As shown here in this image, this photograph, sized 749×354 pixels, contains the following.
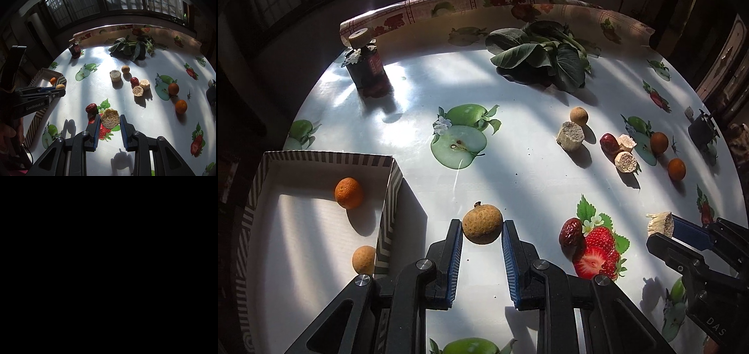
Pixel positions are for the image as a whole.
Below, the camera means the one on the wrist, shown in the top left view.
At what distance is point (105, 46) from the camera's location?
36.4 centimetres

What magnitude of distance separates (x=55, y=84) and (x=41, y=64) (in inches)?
73.49

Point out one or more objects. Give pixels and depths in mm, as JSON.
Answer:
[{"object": "held longan", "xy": [60, 86], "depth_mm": 174}, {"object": "box", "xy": [61, 79], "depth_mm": 257}]

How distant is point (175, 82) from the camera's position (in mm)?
187

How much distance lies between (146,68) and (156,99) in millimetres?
109

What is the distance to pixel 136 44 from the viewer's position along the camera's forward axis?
257 mm

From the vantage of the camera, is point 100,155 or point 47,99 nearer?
point 47,99

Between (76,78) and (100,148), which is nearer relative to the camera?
(100,148)

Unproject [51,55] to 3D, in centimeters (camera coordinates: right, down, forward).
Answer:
(-126.3, -90.4, 136.9)

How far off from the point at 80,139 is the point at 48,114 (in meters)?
0.237

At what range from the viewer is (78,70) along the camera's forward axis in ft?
0.971

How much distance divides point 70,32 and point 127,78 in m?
1.652

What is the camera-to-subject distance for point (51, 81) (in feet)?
0.871

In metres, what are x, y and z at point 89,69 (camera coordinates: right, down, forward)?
(-0.070, -0.093, 0.283)

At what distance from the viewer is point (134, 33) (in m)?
0.365

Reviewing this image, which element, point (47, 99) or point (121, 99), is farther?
point (121, 99)

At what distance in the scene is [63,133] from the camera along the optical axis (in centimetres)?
18.1

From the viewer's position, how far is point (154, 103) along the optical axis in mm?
175
